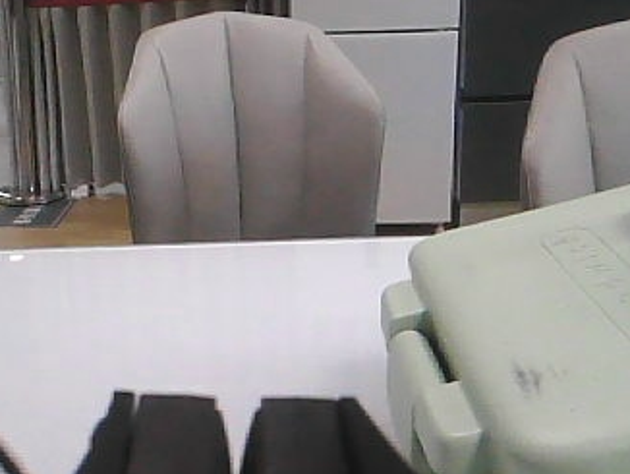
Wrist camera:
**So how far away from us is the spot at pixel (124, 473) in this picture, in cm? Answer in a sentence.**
From the viewpoint of this photo, the spot at pixel (124, 473) is 9.3 cm away.

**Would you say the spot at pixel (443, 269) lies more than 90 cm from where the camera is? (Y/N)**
N

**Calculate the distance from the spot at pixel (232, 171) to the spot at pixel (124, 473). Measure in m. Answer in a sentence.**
The actual distance between the spot at pixel (232, 171) and the spot at pixel (124, 473) is close to 1.675 m.

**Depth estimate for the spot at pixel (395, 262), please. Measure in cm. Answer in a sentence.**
The spot at pixel (395, 262) is at a depth of 86.0 cm.

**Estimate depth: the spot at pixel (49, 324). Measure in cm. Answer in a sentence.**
From the viewpoint of this photo, the spot at pixel (49, 324) is 71.9 cm away.

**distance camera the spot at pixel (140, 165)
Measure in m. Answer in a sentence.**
The spot at pixel (140, 165) has a depth from the camera of 1.596 m.

